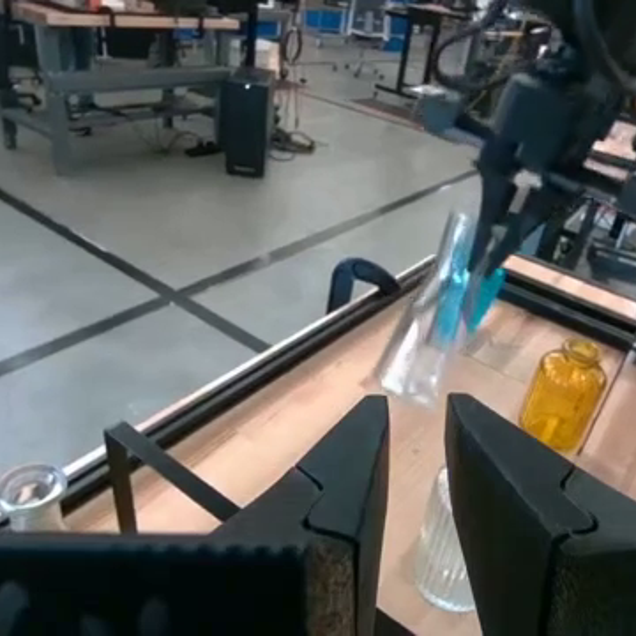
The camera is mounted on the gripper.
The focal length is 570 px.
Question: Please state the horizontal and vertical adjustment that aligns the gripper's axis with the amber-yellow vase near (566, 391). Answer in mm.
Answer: Right by 164 millimetres, then down by 178 millimetres.

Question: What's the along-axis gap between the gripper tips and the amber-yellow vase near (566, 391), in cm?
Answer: 36.7 centimetres.

